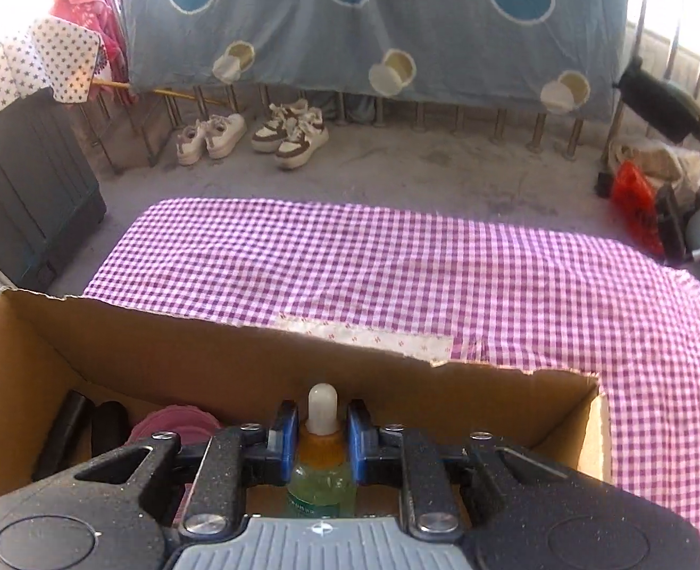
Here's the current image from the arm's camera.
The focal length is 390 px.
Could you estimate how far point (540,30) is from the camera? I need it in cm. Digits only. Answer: 88.2
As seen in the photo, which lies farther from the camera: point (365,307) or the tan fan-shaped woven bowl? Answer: Can't see any tan fan-shaped woven bowl.
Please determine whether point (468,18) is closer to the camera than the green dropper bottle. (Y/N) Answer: N.
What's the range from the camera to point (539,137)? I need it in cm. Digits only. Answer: 119.0
